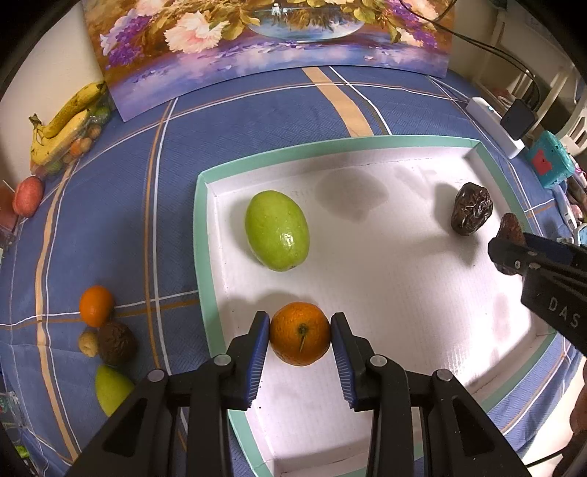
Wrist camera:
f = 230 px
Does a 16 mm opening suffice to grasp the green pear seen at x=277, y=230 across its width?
no
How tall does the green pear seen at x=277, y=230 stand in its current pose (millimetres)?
around 36 mm
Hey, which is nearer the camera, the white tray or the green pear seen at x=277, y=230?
the green pear
